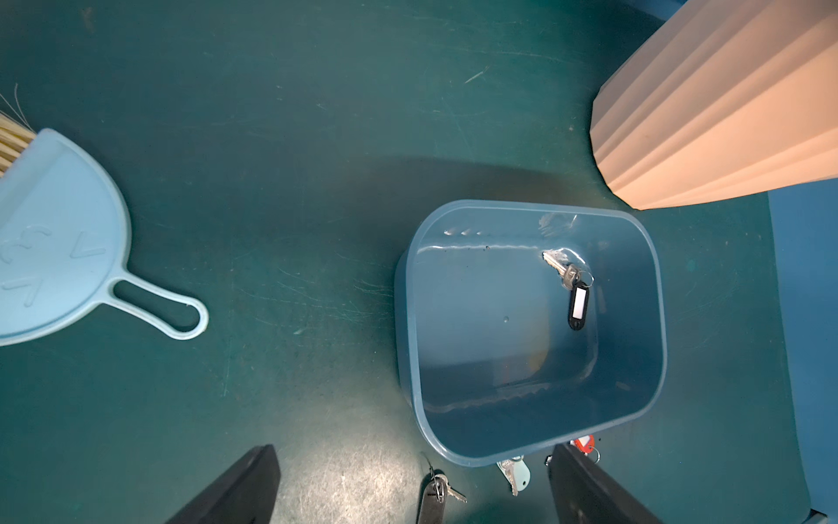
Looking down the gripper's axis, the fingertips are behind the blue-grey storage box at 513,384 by 141 mm.
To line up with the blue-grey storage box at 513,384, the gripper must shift right.
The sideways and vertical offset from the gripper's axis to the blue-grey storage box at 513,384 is 93 mm right and 119 mm down.
